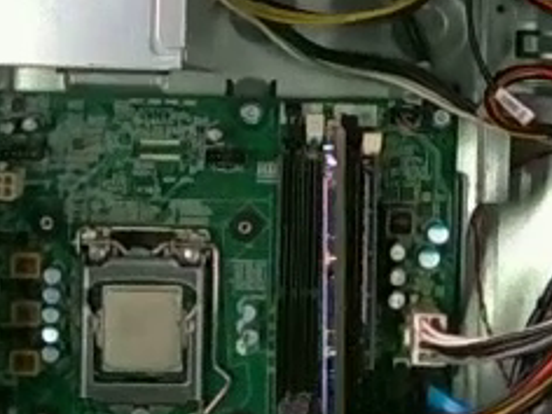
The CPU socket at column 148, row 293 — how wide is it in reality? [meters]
It measures about 0.046 meters.

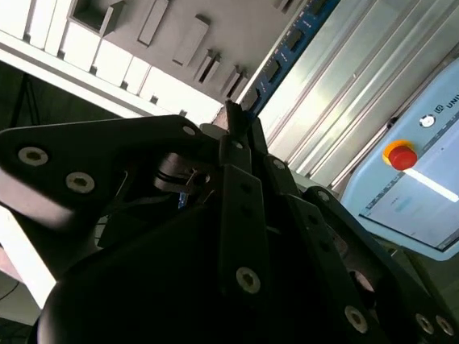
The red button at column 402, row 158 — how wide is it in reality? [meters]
It measures about 0.028 meters.

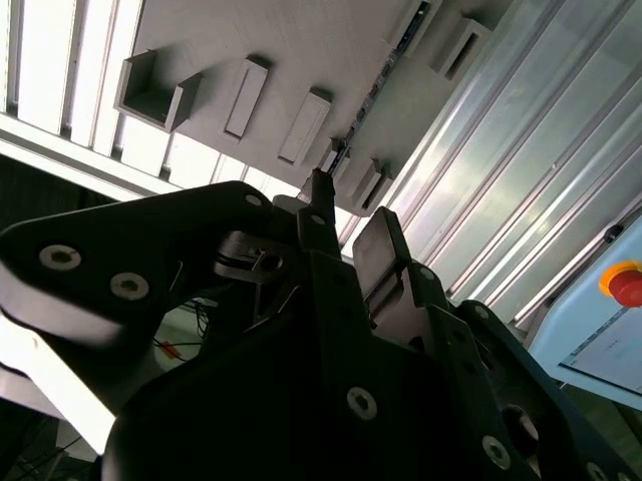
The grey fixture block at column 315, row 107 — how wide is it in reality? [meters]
It measures about 0.019 meters.

